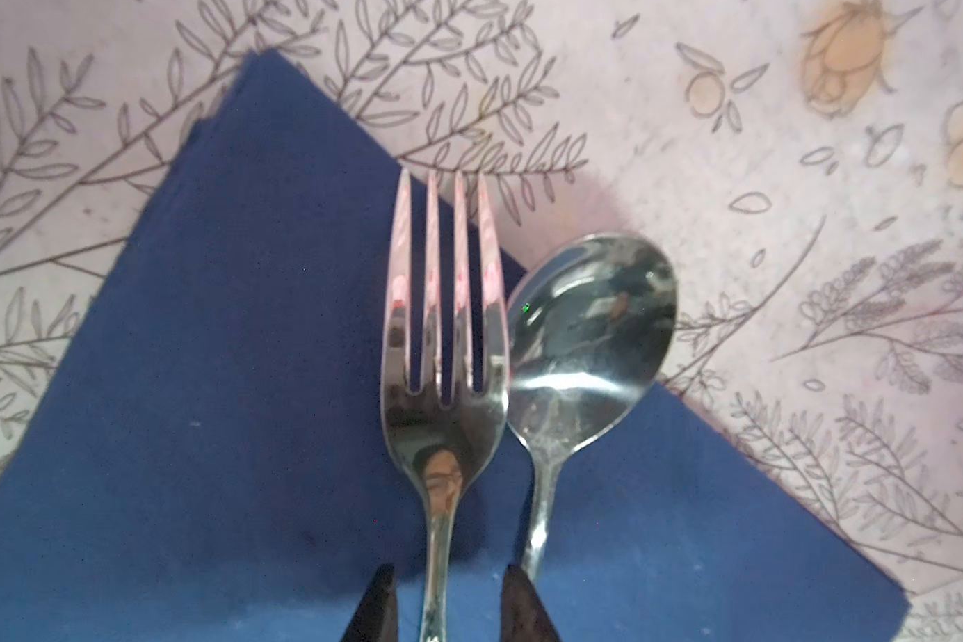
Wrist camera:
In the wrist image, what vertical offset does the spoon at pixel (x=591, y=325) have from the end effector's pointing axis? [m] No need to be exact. 0.05 up
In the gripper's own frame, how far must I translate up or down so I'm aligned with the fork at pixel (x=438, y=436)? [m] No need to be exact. 0.03 up
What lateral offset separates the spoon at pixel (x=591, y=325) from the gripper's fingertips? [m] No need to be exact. 0.03 to the right
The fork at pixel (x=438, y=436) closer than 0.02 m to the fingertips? No.
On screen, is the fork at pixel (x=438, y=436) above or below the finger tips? Above.
